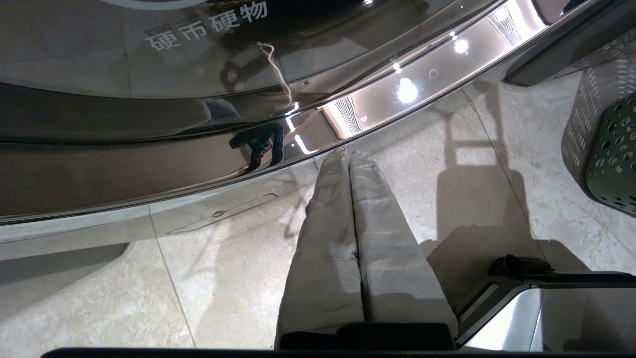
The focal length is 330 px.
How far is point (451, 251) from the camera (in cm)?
62.2
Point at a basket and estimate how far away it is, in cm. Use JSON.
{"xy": [613, 154], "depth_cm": 56.9}
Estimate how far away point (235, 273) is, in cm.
61.4
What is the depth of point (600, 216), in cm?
63.1
